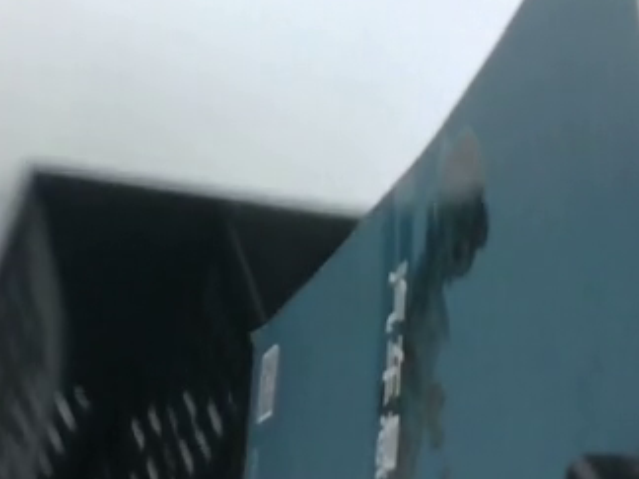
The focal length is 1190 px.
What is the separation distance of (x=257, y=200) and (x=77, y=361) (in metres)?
0.117

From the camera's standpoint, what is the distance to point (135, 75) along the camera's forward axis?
44.3cm

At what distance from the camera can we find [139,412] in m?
0.544

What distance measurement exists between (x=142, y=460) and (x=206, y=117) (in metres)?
0.168

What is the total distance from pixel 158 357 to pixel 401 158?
140mm

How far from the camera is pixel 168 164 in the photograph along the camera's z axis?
18.94 inches

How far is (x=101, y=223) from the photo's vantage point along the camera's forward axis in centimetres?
48.2

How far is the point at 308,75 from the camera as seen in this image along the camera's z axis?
470mm

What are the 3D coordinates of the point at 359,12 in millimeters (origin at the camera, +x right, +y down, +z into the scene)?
(15, -87, 455)

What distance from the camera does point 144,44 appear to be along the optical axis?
0.434 m

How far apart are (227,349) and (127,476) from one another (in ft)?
0.366

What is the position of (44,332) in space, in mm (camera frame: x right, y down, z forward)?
(-100, 34, 427)

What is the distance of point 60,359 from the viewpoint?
422mm

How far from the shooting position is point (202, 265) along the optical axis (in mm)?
505

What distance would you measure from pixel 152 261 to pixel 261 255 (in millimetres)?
47

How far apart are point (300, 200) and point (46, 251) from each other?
124 mm

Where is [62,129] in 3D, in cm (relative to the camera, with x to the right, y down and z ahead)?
(-9.9, -4.2, 45.2)

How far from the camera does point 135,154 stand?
47.2cm
